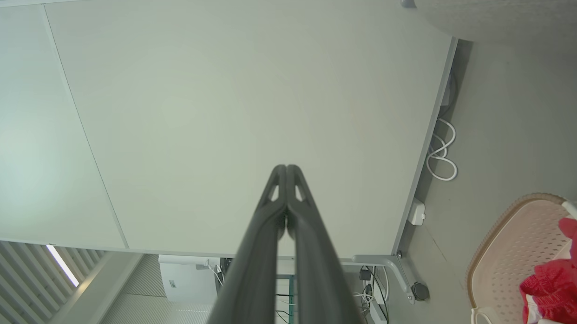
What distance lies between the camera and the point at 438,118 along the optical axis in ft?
2.551

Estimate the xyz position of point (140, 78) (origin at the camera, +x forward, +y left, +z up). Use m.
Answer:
(0.668, 0.443, 0.252)

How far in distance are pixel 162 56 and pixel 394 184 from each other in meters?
0.863

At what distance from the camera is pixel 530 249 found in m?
0.395

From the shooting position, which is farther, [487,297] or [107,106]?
[107,106]

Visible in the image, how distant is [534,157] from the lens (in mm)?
457

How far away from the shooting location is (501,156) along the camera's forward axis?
0.540m

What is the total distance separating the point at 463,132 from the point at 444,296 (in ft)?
1.804

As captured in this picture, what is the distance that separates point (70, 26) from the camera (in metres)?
0.600

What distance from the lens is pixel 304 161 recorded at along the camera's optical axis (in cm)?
78.8

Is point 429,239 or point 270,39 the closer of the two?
point 270,39

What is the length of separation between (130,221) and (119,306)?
9.138ft

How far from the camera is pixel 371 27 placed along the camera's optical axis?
599 millimetres

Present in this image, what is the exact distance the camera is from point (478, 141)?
2.023 ft

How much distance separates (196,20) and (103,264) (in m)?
3.308

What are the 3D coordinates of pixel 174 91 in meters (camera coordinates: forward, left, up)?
(0.687, 0.349, 0.215)

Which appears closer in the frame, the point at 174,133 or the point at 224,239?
the point at 174,133

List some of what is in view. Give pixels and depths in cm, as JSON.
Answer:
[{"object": "basket", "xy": [508, 254], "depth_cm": 41.1}]
